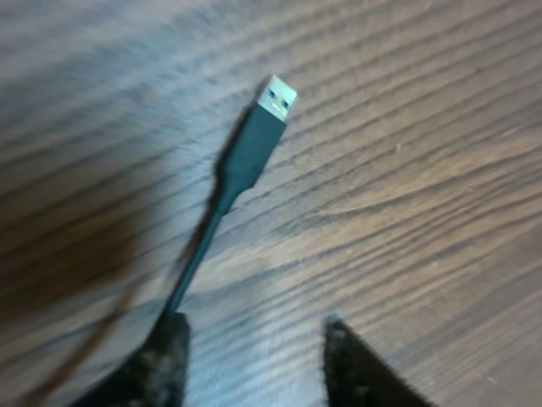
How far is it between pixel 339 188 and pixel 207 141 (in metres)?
0.055

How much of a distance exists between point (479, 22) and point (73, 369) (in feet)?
0.699

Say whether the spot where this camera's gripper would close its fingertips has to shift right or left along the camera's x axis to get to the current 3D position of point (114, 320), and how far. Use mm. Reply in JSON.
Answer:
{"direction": "left", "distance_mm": 47}

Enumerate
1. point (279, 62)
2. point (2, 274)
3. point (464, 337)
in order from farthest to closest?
point (464, 337) → point (279, 62) → point (2, 274)

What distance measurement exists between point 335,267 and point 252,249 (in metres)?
0.037

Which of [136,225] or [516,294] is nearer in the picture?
[136,225]

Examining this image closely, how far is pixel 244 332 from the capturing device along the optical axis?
5.28 inches

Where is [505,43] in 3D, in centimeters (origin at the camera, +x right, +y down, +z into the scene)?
(11.0, -7.5, 17.4)

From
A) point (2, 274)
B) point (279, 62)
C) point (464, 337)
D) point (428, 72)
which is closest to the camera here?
point (2, 274)

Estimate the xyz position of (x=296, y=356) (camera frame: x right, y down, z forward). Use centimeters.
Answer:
(1.0, 6.0, 14.3)

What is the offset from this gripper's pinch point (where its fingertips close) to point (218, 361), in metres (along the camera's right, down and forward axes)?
(-0.015, 0.023, 0.036)

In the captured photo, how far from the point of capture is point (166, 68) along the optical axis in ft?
0.385

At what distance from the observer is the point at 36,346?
109 mm

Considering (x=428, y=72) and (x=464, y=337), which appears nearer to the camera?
(x=428, y=72)

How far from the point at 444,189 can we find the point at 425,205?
0.51 inches

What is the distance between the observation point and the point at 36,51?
0.103m

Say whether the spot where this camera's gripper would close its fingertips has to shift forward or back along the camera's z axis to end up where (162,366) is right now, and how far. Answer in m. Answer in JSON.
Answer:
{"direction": "back", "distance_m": 0.026}

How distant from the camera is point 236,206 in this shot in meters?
0.130

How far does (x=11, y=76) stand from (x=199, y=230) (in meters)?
0.071

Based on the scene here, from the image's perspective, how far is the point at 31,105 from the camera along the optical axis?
104 millimetres

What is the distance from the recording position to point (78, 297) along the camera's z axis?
0.368 ft

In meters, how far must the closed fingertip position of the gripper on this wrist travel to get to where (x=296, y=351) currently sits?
0.055

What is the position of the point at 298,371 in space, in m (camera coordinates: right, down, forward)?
(0.011, 0.066, 0.144)

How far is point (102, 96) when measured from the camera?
11.1 centimetres

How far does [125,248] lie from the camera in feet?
0.382

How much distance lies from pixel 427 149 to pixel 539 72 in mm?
81

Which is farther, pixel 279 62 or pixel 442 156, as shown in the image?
pixel 442 156
